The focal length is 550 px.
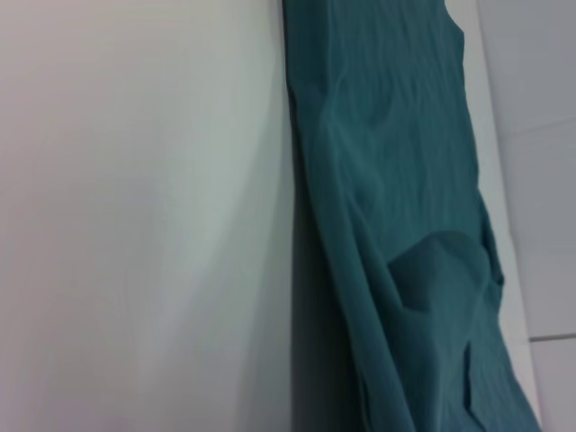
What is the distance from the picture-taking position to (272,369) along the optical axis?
0.234 metres

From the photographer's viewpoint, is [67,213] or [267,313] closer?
[67,213]

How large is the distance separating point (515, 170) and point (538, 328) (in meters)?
0.299

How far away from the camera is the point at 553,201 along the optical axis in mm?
975

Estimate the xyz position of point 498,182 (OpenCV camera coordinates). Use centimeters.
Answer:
(38.0, -6.6, 97.6)

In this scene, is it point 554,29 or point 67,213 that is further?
point 554,29

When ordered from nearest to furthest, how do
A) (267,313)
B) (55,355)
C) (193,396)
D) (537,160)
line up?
1. (55,355)
2. (193,396)
3. (267,313)
4. (537,160)

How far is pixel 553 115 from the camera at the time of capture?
1.033 m

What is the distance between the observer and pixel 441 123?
0.552m

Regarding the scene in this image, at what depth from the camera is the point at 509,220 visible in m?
0.999

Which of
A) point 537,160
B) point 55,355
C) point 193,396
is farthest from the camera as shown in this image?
point 537,160

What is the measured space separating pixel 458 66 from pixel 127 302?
0.640 metres

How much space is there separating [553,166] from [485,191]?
22.9 cm

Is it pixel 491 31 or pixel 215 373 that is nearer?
pixel 215 373

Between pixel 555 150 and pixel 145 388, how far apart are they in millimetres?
1008

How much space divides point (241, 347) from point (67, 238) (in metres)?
0.088

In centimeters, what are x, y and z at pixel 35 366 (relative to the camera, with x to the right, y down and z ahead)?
(-6.4, 3.8, 14.4)

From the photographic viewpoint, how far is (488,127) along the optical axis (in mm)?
1005

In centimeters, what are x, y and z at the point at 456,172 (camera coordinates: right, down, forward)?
(17.4, -4.7, 55.0)

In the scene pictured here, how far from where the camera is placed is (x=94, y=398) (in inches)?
6.18

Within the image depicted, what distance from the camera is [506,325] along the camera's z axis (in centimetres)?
76.2

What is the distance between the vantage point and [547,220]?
967mm

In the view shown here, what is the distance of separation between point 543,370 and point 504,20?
2.328ft
